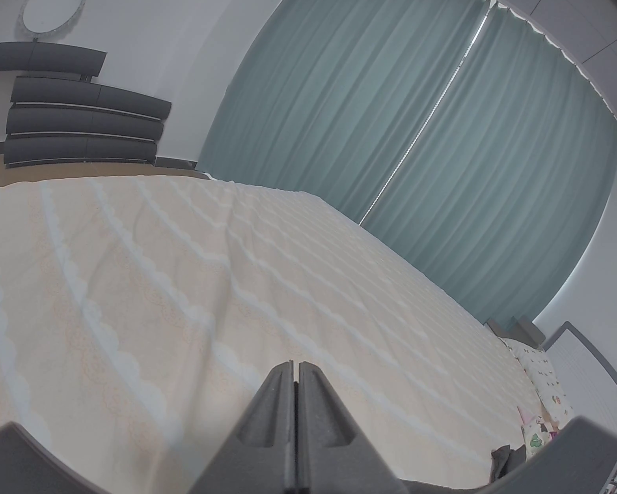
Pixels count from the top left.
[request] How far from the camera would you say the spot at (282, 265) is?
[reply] 324 millimeters.
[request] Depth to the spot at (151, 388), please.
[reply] 93 millimeters.
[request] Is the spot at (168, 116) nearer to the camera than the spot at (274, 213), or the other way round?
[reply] The spot at (274, 213).
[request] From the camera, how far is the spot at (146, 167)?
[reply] 1336 millimeters.
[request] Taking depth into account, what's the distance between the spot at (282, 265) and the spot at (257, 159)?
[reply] 1538 millimeters.
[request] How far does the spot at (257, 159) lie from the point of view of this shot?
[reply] 1606 millimeters.
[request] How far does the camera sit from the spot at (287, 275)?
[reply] 307 millimeters.
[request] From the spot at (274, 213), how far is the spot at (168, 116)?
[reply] 1618 millimeters.
